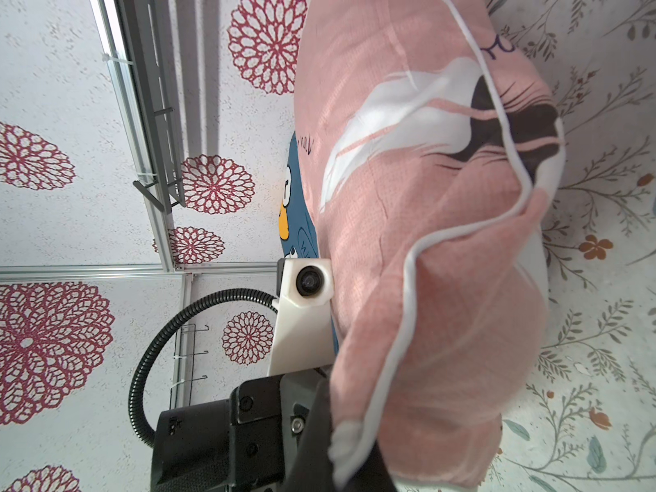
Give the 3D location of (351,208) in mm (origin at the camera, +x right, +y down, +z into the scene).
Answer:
(15, -22, 171)

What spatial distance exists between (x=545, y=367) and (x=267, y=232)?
83.2cm

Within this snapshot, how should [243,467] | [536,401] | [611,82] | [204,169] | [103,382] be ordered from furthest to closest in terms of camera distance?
[103,382], [204,169], [536,401], [611,82], [243,467]

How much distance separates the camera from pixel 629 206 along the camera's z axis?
180 millimetres

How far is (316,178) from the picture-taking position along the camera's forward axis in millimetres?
253

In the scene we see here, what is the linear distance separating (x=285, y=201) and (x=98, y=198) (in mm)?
462

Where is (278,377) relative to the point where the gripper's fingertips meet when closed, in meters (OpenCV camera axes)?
(-0.036, 0.029, 0.082)

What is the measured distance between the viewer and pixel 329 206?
0.201 meters

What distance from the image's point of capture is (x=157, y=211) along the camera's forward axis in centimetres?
74.4

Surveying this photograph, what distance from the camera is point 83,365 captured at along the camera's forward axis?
2.646 ft

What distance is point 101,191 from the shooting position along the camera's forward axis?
2.264ft

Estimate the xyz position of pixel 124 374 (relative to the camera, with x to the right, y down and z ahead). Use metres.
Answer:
(-0.581, 0.344, 0.820)

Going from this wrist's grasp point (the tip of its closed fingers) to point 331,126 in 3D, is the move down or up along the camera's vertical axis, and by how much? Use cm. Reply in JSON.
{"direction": "up", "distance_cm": 14.1}

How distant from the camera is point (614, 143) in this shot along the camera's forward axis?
0.611 ft

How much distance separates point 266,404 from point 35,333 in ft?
3.359

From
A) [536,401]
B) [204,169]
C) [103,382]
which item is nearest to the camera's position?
[536,401]

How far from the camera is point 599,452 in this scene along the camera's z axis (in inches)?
7.70

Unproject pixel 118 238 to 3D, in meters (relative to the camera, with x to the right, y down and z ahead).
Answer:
(-0.616, -0.022, 0.837)

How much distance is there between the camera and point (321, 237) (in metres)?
0.212

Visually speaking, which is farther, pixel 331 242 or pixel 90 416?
pixel 90 416

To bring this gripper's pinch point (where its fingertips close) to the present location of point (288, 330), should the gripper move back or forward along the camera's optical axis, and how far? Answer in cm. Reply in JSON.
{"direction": "forward", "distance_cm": 10.5}

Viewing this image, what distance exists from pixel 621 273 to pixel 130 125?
72.1 centimetres

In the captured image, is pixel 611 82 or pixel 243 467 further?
pixel 611 82

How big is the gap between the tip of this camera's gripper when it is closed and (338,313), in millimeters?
92

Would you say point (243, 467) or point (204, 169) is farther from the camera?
point (204, 169)

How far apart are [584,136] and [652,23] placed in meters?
0.068

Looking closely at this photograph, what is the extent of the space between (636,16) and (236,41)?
0.529 meters
